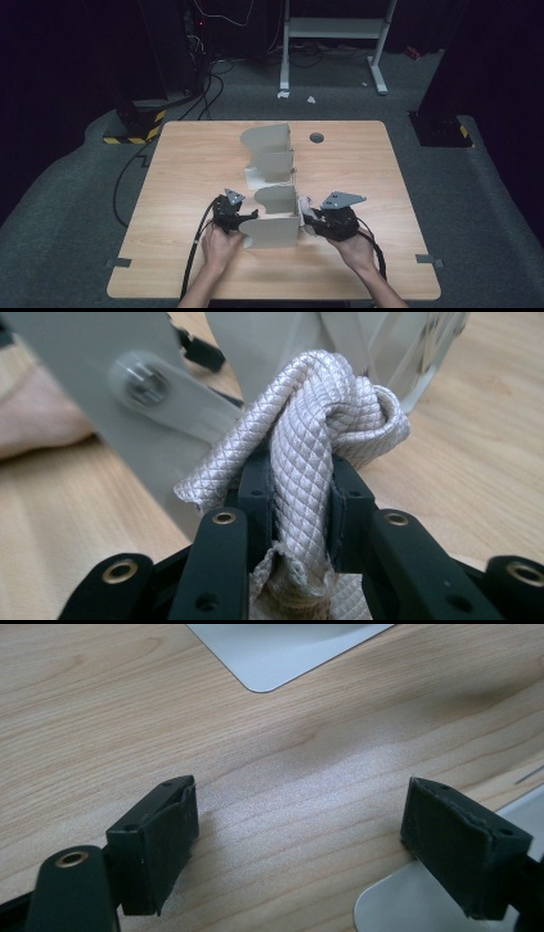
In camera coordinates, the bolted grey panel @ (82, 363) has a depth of 8 centimeters.
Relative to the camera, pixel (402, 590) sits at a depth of 5 centimeters.
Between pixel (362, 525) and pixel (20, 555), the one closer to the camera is pixel (362, 525).
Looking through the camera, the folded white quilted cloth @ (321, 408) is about 9 centimeters away.
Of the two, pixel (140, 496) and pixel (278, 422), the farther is pixel (140, 496).
